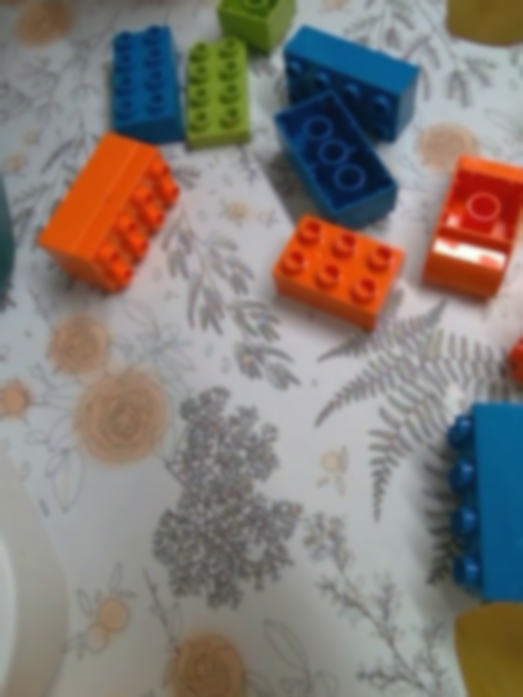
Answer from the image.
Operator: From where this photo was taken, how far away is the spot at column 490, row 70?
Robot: approximately 28.5 cm
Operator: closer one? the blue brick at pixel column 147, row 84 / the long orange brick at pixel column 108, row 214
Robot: the long orange brick
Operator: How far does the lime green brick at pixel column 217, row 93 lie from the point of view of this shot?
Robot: approximately 29.3 cm
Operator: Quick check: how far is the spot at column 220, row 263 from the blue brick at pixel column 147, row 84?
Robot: approximately 10.4 cm
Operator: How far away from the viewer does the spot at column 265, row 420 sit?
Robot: approximately 23.7 cm
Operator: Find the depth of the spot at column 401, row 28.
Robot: approximately 30.3 cm
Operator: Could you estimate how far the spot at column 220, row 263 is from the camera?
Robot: approximately 26.6 cm
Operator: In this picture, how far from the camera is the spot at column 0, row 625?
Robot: approximately 16.0 cm
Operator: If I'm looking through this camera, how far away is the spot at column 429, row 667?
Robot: approximately 19.8 cm
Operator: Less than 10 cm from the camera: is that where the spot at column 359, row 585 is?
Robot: no
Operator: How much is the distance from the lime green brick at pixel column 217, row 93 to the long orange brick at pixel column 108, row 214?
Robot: approximately 9.8 cm
